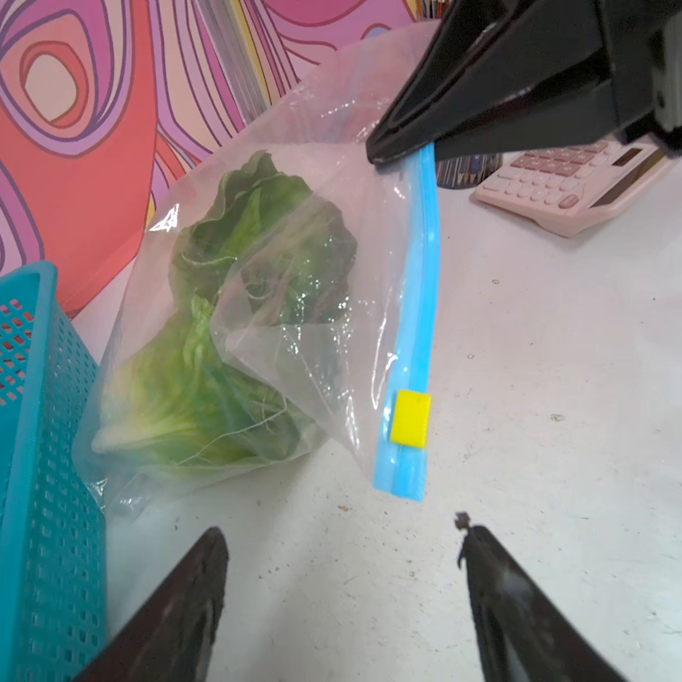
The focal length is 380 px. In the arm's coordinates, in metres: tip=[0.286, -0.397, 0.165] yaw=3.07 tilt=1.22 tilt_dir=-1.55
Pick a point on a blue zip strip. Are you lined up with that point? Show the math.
Blue zip strip: at (400, 462)
Going straight down, the gripper lands at: (411, 636)
Offset right in the picture ≈ 0.017 m (measured parallel to the ground, though from here the point appears left of the landing spot)
Offset up in the picture ≈ 0.018 m
Picture right, in the arm's axes = (cos(yaw), sin(yaw)) = (cos(3.07), sin(3.07)) = (-0.997, 0.072)
Picture up, in the arm's axes = (-sin(yaw), cos(yaw)) = (-0.072, -0.997)
Move = offset right × picture right + offset up × picture up = 0.017 × (-0.997, 0.072) + 0.018 × (-0.072, -0.997) = (-0.018, -0.017) m
Target = tip + move = (0.286, -0.397) + (-0.018, -0.017) = (0.268, -0.414) m
Length of the move = √((-0.018)² + (-0.017)²) = 0.025 m
Lined up (within 0.02 m)? 0.025 ≥ 0.02, so no
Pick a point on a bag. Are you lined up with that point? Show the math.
Bag: at (195, 415)
Going straight down, the gripper lands at: (411, 636)
Offset right in the picture ≈ -0.097 m
Offset up in the picture ≈ 0.084 m
Picture right, in the arm's axes = (cos(yaw), sin(yaw)) = (cos(3.07), sin(3.07)) = (-0.997, 0.072)
Picture up, in the arm's axes = (-sin(yaw), cos(yaw)) = (-0.072, -0.997)
Move = offset right × picture right + offset up × picture up = -0.097 × (-0.997, 0.072) + 0.084 × (-0.072, -0.997) = (0.091, -0.091) m
Target = tip + move = (0.286, -0.397) + (0.091, -0.091) = (0.377, -0.488) m
Length of the move = √(0.091² + (-0.091)²) = 0.129 m
Lined up (within 0.02 m)? 0.129 ≥ 0.02, so no
